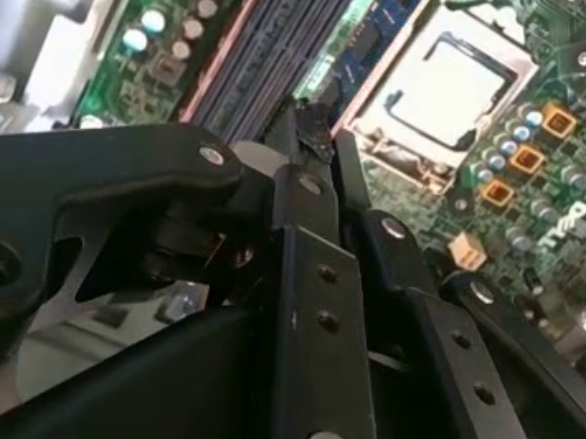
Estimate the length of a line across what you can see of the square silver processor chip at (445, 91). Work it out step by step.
Real size ~ 6.7 cm
Opposite edges: (389, 167), (496, 25)
Size in the image = sqrt((496 - 389)**2 + (167 - 25)**2) = 178 px
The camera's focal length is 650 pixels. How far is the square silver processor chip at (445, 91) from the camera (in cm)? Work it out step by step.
Distance from the camera = focal length * real size / size in the image = 650 * 6.7 / 178 = 24.5 cm
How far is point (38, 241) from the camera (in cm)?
7.4
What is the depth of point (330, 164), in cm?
14.6
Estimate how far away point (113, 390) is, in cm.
6.7
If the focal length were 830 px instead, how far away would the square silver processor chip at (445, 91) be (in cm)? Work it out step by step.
Distance from the camera = focal length * real size / size in the image = 830 * 6.7 / 178 = 31.2 cm
